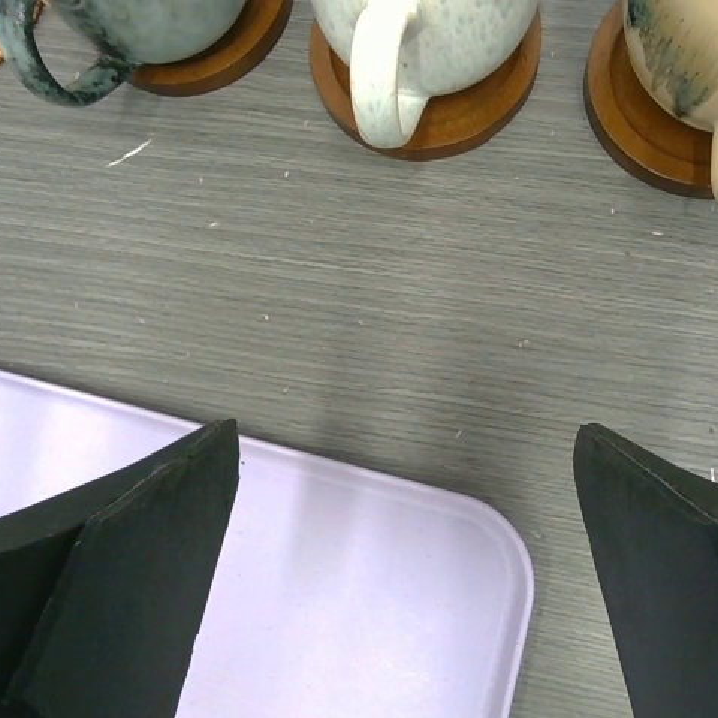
How far does the hand have to reach forward to get level with the grey-green ceramic cup at pixel (136, 33)? Tell me briefly.
Answer:
Estimated 180 millimetres.
Would the tool's pointing direction hit within 40 millimetres of the brown coaster at pixel (458, 120)?
Answer:
yes
How far must I push the gripper forward so the fingertips line up with the brown coaster at pixel (458, 120)? Tell me briefly.
Answer:
Approximately 171 millimetres.
How far forward must the end effector still travel before its fingertips draw level with the white cup at pixel (455, 51)? Tell me briefly.
Answer:
149 millimetres in the pointing direction.
How big is the sideways gap from the hand to the white cup at pixel (455, 51), and which way? Tell me briefly.
Answer:
18 millimetres right.
